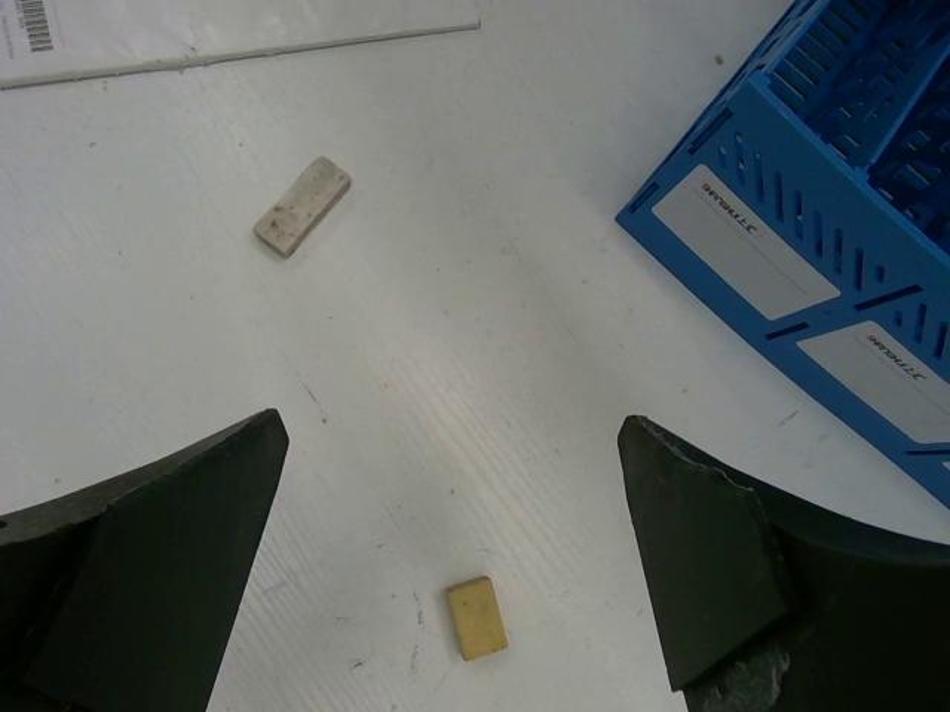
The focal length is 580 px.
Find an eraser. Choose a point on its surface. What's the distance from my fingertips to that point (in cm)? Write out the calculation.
Where the fingertips would meet: at (450, 429), depth: about 14.9 cm
Eraser: at (302, 206), depth: about 29.4 cm
Forward = object depth - fingertip depth = 29.4 - 14.9 = 14.5 cm
Right of the fingertips: about -8.2 cm
Down from the fingertips: about -9.7 cm
Straight-line distance = sqrt(forward^2 + right^2 + down^2) = sqrt(14.5^2 + (-8.2)^2 + (-9.7)^2) = 19.3 cm
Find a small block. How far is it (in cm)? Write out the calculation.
Position in the image: (475, 617)
Edges: (466, 581), (486, 654)
Span in pixels = sqrt((486 - 466)^2 + (654 - 581)^2) = 76 px
Real span: about 3.4 cm
Distance from the camera = focal length * real span / span in pixels = 580 * 3.4 / 76 = 25.9 cm
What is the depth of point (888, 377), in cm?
27.9
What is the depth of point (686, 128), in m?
0.354
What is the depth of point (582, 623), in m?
0.291
